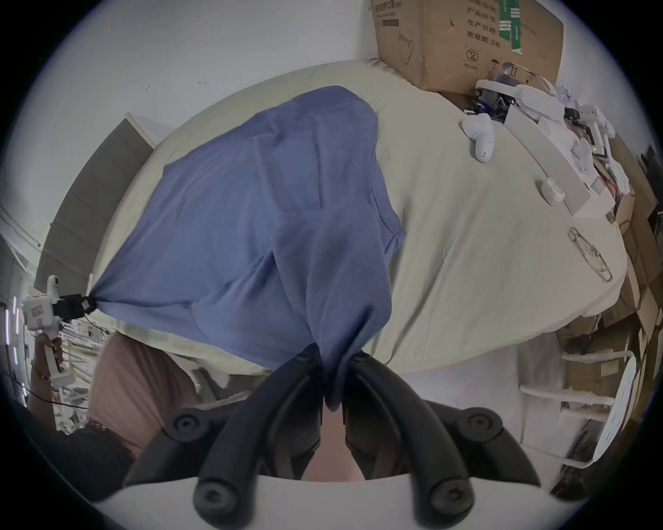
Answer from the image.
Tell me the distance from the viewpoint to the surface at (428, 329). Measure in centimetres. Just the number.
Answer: 16.9
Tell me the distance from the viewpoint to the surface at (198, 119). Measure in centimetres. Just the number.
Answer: 64.9
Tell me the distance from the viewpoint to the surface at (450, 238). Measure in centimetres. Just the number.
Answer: 19.4
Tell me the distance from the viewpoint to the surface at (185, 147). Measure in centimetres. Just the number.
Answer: 49.3
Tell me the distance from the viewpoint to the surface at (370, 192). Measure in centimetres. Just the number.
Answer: 22.5
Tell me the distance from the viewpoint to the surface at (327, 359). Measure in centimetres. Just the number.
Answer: 9.6
